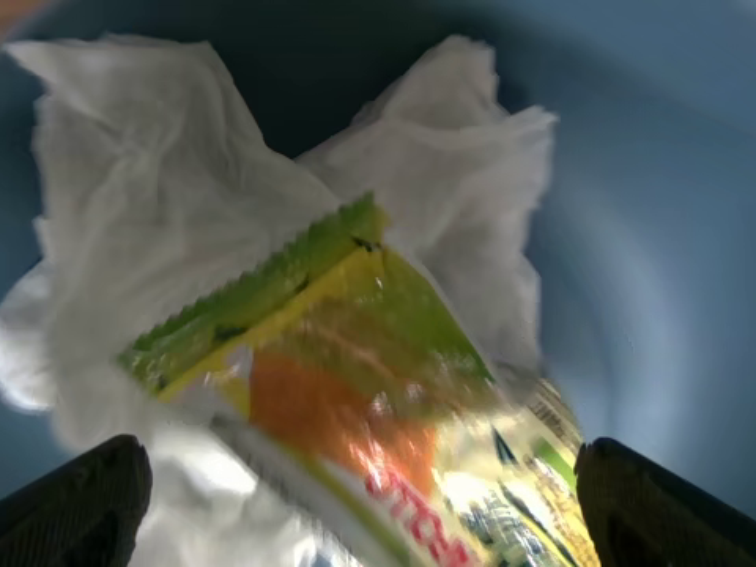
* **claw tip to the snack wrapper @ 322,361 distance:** 0.02 metres
